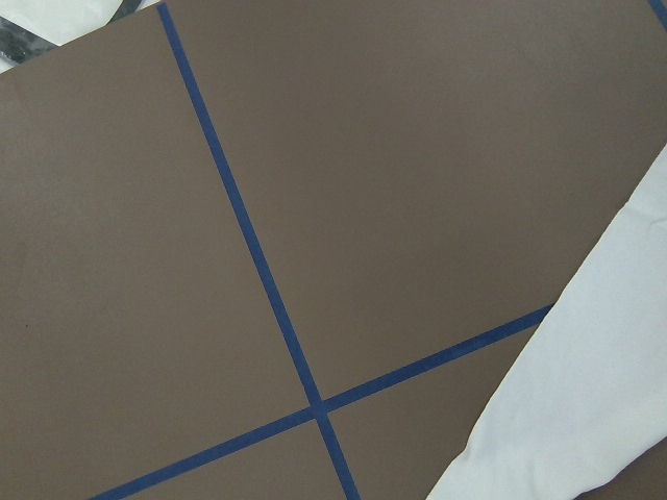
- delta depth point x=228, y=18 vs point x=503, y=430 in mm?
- 80mm
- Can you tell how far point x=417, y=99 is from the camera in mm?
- 422mm
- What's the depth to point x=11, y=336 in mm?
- 419mm
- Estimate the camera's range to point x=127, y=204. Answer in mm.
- 429mm
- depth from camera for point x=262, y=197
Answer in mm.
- 420mm
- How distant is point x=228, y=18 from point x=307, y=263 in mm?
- 243mm
